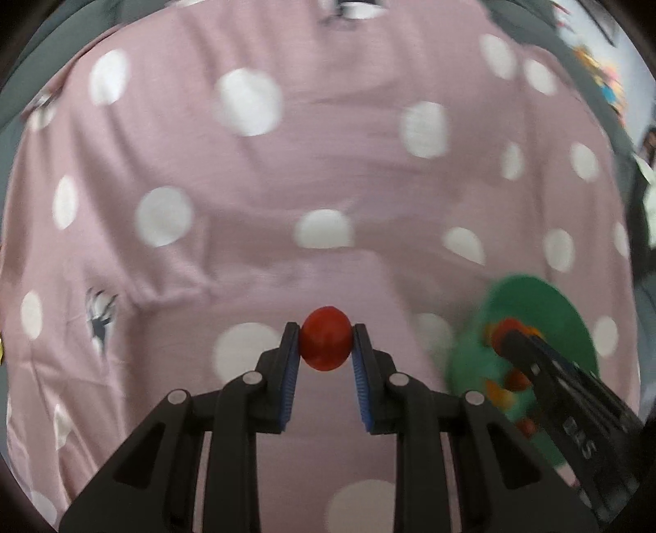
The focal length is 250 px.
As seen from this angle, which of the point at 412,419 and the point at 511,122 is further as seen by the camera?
the point at 511,122

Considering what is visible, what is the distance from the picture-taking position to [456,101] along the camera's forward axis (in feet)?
0.715

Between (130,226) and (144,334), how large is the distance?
4.60 inches

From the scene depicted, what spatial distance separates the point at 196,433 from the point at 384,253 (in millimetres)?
280

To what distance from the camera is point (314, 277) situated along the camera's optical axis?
257 mm

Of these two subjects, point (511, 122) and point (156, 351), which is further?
point (511, 122)

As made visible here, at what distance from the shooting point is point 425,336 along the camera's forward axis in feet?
0.700

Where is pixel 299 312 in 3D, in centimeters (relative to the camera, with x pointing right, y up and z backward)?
(-3.0, -4.5, -25.2)

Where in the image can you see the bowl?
(545, 299)

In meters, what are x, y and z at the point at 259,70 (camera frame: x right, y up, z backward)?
(-0.065, 0.184, -0.175)

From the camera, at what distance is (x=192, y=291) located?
0.225 meters

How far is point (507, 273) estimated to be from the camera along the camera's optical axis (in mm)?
307

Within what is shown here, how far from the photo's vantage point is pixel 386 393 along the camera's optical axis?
7.6 cm

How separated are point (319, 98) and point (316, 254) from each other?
0.160m

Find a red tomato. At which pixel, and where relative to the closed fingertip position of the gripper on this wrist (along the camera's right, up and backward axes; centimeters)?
[326, 343], offset (-0.1, 0.1, 2.3)

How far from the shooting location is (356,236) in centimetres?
31.5

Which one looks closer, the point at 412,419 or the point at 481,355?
the point at 412,419

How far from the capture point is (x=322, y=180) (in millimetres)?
268

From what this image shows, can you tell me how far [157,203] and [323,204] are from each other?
19.7cm
